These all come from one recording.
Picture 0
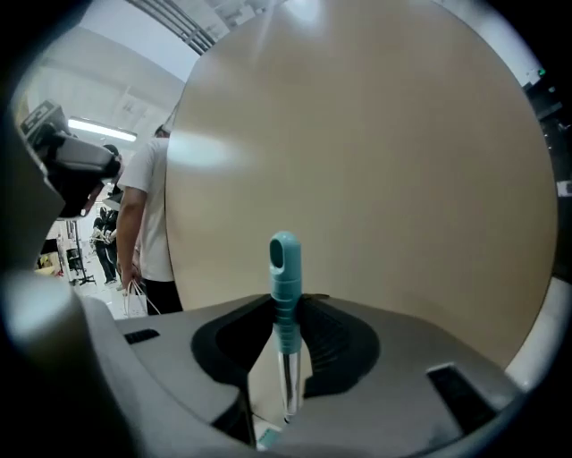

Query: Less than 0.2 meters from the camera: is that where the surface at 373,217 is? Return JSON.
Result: {"value": true}
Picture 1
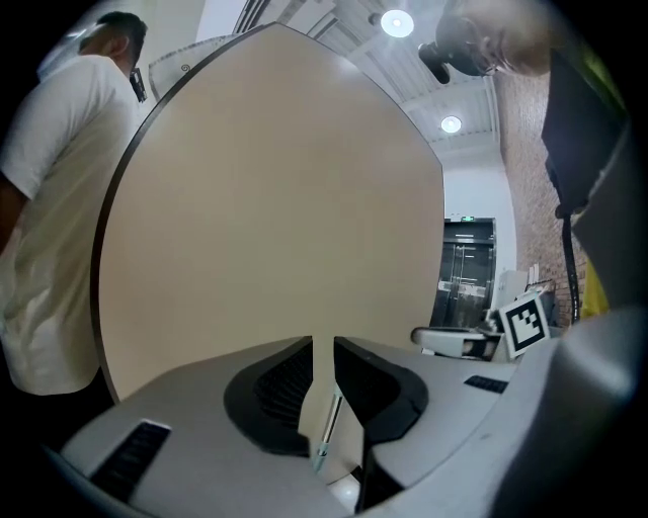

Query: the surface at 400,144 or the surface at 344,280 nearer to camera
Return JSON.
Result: {"value": "surface at 344,280"}
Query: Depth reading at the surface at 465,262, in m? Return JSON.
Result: {"value_m": 2.387}
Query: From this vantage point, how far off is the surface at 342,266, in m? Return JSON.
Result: {"value_m": 0.275}
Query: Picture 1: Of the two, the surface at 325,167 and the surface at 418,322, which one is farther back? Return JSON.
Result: {"value": "surface at 418,322"}
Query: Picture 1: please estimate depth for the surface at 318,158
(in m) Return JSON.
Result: {"value_m": 0.232}
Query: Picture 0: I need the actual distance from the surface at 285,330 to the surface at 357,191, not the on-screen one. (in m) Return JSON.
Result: {"value_m": 0.145}
